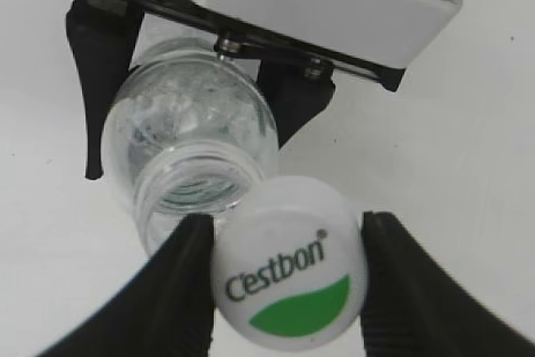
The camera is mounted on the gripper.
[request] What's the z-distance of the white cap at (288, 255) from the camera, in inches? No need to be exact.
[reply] 4 inches.
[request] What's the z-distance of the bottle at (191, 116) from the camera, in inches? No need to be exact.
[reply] 6 inches.
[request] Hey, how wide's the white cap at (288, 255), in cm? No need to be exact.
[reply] 3 centimeters.
